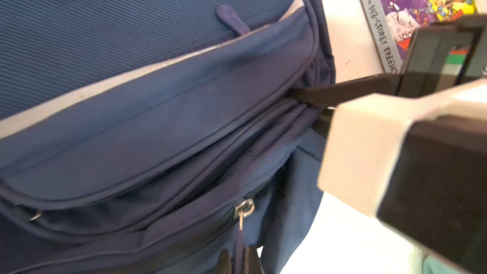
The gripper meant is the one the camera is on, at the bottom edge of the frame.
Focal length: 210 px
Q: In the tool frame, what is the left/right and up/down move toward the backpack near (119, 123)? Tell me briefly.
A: Move 0.060 m left and 0.047 m up.
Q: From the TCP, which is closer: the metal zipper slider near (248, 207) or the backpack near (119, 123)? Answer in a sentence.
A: Looking at the metal zipper slider near (248, 207) and the backpack near (119, 123), the one closer to the robot's fingers is the metal zipper slider.
